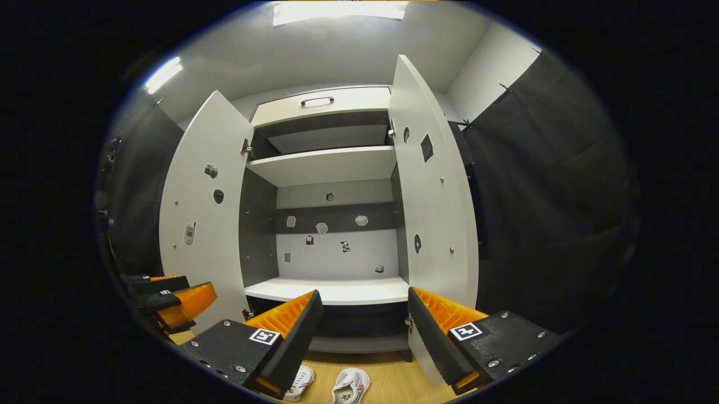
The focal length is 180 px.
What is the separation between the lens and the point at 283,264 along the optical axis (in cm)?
69.2

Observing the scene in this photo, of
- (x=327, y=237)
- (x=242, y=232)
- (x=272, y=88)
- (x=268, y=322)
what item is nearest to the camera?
(x=268, y=322)

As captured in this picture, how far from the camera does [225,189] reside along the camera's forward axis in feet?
1.268

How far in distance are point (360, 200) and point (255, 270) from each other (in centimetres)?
52.8

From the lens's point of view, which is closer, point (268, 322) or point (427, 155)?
point (268, 322)

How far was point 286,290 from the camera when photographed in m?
0.483

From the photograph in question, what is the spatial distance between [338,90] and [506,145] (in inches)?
34.69

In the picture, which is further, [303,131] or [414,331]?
[303,131]

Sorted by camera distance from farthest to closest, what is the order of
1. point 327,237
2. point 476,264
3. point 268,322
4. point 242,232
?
point 327,237 > point 242,232 > point 476,264 > point 268,322

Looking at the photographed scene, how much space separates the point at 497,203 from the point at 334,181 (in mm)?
848

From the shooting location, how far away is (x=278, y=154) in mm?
719

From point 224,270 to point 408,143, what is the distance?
0.576 metres

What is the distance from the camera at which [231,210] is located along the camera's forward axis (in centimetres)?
41.1

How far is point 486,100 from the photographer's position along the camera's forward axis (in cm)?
101.7

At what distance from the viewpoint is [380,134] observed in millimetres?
674

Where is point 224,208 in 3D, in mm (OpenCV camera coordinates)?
(-365, 6, 381)

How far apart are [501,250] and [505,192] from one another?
1.108ft

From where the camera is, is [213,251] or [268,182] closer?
[213,251]

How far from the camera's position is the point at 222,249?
35.3cm

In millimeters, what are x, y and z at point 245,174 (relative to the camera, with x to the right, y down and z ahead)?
(-379, -118, 497)

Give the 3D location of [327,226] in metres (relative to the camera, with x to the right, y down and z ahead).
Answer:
(-0.139, 0.094, 0.732)

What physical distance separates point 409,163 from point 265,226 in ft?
1.891

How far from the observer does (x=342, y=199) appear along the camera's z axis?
0.759 metres
